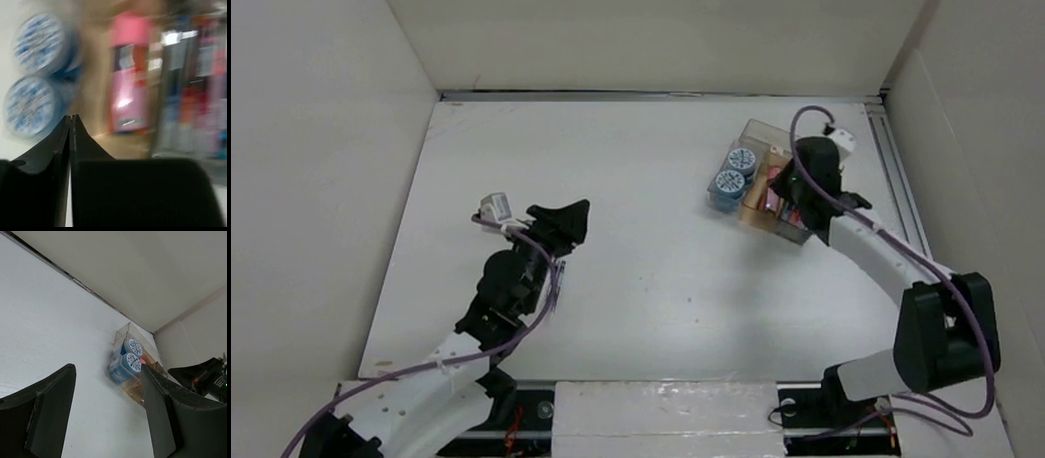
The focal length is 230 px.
the pink tube seen at (128, 75) forward offset from fingertips along the gripper's axis:
2.9 inches
the pink tube seen at (128, 75) L/R of the jaws:
right
